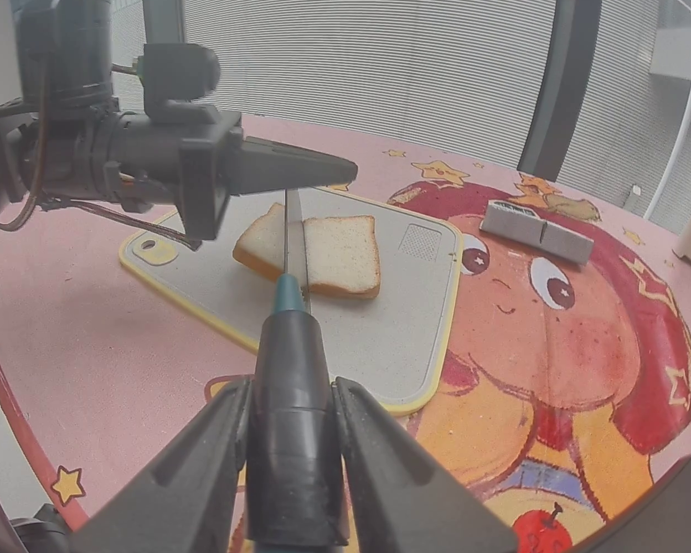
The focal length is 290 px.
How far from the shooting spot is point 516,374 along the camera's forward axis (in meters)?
0.17

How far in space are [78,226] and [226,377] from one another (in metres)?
0.24

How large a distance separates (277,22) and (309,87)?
10.66 inches

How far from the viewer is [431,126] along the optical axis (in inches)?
32.58

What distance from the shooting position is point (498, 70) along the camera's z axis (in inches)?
25.54

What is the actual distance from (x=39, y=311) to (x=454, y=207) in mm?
398

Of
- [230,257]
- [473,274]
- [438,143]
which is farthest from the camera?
[438,143]

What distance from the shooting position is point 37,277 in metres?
0.16

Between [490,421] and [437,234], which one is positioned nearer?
[490,421]

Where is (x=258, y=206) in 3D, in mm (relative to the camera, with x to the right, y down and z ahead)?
(-84, -67, 265)

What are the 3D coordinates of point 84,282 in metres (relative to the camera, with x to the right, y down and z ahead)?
(-0.198, 0.011, 0.168)

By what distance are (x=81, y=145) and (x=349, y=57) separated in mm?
932

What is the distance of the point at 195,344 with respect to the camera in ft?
0.51

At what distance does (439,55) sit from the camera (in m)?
0.68

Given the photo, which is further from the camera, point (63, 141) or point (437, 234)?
point (437, 234)

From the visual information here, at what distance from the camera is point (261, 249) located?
0.644 ft

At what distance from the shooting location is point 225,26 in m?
0.81

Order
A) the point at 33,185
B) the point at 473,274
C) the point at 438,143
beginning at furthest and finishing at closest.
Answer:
the point at 438,143 > the point at 473,274 > the point at 33,185

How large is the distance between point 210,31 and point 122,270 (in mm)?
1249

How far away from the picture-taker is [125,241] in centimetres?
20.5

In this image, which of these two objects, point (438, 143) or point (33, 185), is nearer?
point (33, 185)

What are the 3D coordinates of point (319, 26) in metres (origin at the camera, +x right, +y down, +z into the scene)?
(-0.054, -0.807, 0.729)

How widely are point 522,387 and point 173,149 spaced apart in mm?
235
